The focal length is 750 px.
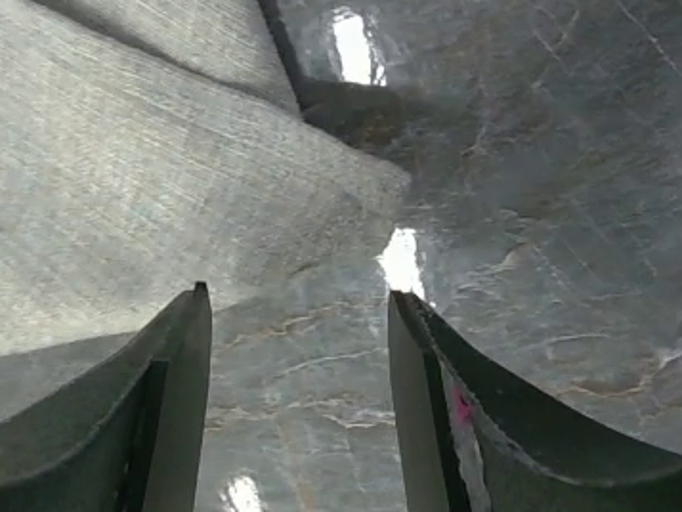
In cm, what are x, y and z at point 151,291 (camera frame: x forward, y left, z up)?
(18.0, 4.6, -0.8)

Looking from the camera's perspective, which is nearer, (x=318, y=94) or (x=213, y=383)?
(x=318, y=94)

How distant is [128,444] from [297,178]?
0.084 meters

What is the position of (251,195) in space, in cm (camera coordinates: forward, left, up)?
(16.3, 2.0, 1.3)

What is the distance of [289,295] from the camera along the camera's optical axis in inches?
7.50

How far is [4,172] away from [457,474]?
6.15 inches

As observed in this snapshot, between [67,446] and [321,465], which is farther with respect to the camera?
[321,465]

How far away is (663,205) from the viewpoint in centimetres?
14.9

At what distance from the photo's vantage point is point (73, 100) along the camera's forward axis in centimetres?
17.8

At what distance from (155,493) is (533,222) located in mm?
99

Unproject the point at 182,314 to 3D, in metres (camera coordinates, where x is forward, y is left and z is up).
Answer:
(0.128, 0.027, -0.010)

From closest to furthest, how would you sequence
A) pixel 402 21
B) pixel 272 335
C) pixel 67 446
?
1. pixel 67 446
2. pixel 402 21
3. pixel 272 335

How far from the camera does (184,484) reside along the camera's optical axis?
117mm

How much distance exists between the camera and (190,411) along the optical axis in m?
0.120

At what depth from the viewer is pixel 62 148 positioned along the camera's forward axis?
0.183 m

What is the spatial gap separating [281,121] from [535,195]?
5.5 centimetres

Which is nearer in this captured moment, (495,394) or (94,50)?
(495,394)

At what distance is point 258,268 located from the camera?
0.172 metres

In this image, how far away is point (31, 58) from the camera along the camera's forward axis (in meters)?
0.180

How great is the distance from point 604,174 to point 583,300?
1.12 inches

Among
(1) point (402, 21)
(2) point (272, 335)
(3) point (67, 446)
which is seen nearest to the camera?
(3) point (67, 446)

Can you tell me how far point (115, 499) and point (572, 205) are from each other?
0.112 m

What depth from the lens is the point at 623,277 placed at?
158 millimetres
